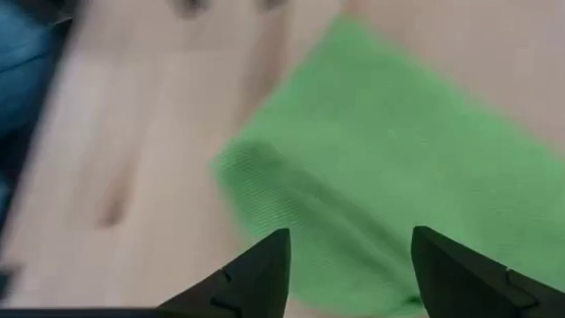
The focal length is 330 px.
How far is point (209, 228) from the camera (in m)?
0.206
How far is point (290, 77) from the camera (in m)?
0.217
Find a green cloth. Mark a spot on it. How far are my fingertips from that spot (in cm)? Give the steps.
Where the fingertips would meet: at (350, 240), depth ≈ 10.9 cm
Green cloth: at (368, 156), depth ≈ 19.3 cm
Ahead = object depth - fingertip depth = 19.3 - 10.9 = 8.4 cm
Right of the fingertips ≈ 1.9 cm
Down from the fingertips ≈ -3.5 cm
Total distance = √(ahead² + right² + down²) = √(8.4² + 1.9² + (-3.5)²) = 9.3 cm
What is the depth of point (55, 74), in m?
0.264
